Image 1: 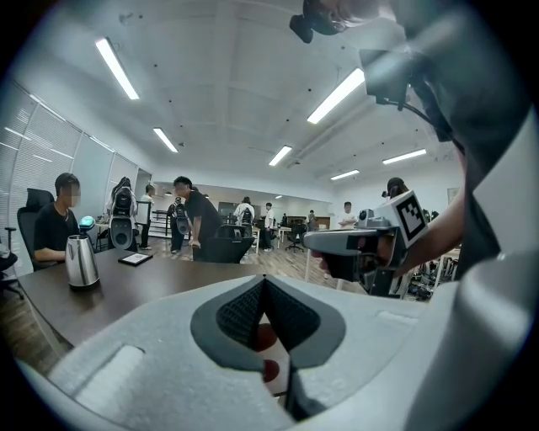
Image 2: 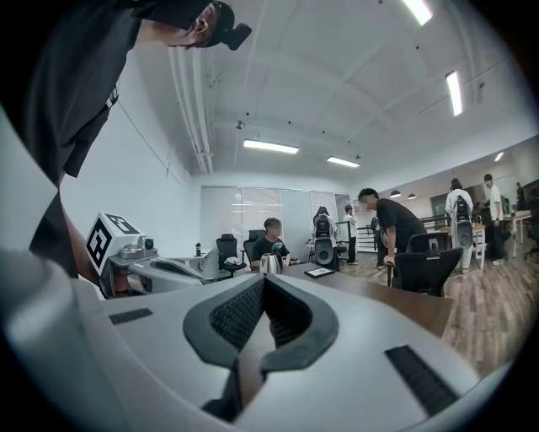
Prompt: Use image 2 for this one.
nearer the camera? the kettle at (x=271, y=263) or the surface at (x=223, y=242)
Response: kettle at (x=271, y=263)

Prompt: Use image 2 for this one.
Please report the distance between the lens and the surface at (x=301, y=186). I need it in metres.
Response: 4.06

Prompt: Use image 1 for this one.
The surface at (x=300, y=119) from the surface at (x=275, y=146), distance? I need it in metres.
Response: 1.51

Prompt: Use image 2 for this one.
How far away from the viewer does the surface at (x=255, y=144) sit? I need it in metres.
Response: 2.46

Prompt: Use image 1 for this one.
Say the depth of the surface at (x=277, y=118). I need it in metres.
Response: 2.96

